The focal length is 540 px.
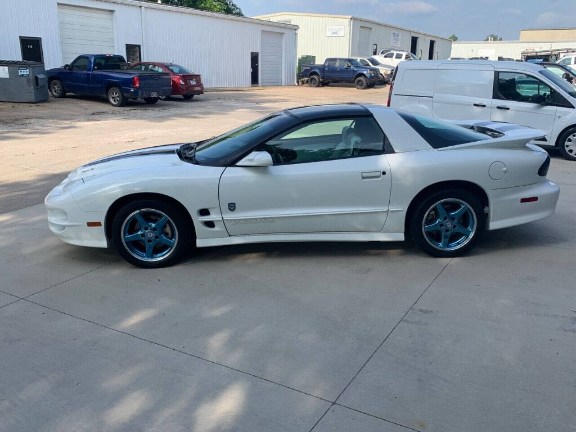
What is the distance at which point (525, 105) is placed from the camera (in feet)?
32.7

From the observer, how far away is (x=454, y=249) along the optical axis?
508cm

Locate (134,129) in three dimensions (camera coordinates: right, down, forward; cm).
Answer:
(-398, -224, 1412)

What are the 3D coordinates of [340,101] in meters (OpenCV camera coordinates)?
(2.40, -5.26, 24.89)

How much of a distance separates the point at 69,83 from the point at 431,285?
1904 cm

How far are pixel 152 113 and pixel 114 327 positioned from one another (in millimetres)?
15058

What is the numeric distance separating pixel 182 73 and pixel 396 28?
114 ft

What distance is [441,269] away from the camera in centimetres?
488

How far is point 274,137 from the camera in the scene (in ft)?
16.2

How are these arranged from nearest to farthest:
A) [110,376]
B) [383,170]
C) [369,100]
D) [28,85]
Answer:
1. [110,376]
2. [383,170]
3. [28,85]
4. [369,100]

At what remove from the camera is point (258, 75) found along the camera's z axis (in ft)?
110

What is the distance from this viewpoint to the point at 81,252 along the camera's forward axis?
17.6ft

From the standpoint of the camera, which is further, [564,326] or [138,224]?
[138,224]

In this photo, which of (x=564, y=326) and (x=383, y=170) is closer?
(x=564, y=326)

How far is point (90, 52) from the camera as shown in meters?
23.7

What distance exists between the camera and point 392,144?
4977 mm

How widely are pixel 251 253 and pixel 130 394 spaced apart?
235 cm

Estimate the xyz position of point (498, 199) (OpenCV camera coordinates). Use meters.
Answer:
(1.95, -0.16, 5.03)

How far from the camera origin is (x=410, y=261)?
5062mm

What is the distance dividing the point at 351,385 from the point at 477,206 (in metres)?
2.51

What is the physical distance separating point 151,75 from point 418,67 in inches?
444

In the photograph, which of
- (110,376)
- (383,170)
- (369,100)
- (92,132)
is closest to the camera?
(110,376)
